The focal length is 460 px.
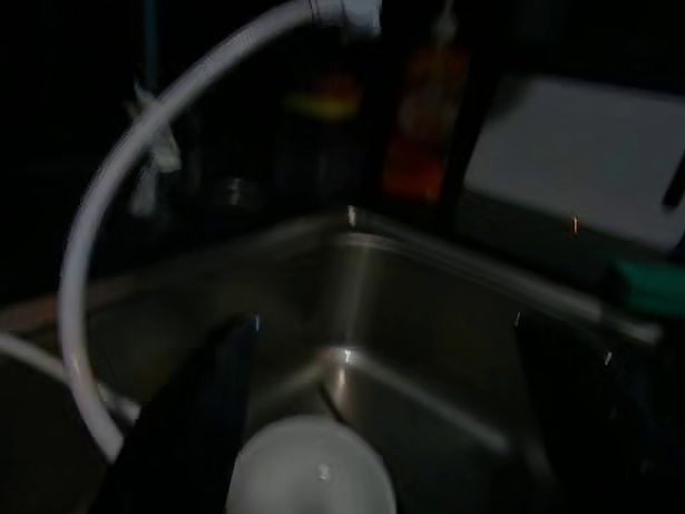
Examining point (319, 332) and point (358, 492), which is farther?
point (319, 332)

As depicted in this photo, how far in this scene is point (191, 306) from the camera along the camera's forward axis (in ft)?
1.18

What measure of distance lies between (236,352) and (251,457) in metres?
0.30

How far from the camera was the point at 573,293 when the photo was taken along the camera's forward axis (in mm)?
406

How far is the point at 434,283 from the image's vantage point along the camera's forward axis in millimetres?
473

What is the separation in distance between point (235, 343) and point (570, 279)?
410 millimetres

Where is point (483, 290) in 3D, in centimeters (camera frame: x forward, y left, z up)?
(44.3, -13.9, -3.3)

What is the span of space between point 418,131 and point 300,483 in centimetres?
41.6

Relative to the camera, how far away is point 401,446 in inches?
17.66

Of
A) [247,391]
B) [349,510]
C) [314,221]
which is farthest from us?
[314,221]

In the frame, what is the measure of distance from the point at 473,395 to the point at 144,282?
1.138 ft

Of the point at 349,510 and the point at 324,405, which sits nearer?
the point at 349,510

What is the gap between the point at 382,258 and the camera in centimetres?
50.3

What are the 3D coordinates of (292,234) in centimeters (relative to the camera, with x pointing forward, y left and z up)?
(44.2, 4.9, 2.2)

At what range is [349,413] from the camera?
1.559 feet

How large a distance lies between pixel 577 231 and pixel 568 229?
1.1 cm

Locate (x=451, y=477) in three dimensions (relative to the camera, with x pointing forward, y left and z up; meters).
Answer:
(0.424, -0.103, -0.208)

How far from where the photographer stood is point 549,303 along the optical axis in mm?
410

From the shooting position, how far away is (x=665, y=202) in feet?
1.71

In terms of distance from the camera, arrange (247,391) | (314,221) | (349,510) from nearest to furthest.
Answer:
1. (247,391)
2. (349,510)
3. (314,221)

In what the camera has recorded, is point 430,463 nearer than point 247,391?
No

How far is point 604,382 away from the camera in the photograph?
0.08 m

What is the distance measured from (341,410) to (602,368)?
1.391 feet
